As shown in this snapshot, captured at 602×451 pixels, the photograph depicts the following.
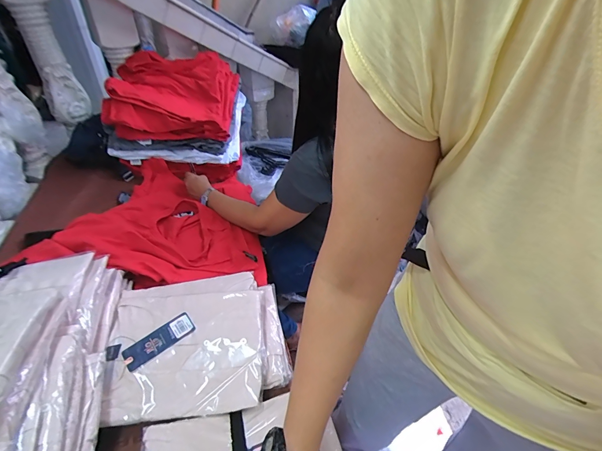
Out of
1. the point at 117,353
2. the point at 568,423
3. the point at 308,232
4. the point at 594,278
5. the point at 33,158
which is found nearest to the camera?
the point at 594,278

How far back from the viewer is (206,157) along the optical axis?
104.4 centimetres

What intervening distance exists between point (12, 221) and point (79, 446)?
78.7cm

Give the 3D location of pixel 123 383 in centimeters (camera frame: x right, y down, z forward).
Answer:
(-29.0, 25.8, 52.3)

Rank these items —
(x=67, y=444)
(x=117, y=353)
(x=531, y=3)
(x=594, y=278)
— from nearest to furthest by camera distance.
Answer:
(x=531, y=3) → (x=594, y=278) → (x=67, y=444) → (x=117, y=353)

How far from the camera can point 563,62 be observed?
15.7cm

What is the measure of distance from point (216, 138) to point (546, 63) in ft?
3.359

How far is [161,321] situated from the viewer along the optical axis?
0.588m

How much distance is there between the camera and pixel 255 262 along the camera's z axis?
0.799 meters

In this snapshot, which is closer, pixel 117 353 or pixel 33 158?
pixel 117 353

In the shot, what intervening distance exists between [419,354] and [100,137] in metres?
1.109

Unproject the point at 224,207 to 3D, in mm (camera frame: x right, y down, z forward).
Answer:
(-221, -52, 925)

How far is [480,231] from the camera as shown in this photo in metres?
0.236

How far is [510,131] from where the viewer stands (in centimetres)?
18.6

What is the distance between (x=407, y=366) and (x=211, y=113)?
1044 millimetres

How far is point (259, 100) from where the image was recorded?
162.2 centimetres

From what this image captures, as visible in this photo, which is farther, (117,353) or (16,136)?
(16,136)

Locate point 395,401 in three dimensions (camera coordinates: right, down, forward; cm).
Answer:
(16.4, 30.5, 55.4)

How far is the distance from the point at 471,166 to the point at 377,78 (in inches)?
3.37

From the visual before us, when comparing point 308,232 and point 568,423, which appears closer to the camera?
point 568,423

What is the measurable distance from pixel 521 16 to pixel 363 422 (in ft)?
2.147

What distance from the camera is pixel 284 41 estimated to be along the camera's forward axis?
8.248 feet

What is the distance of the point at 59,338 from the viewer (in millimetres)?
470
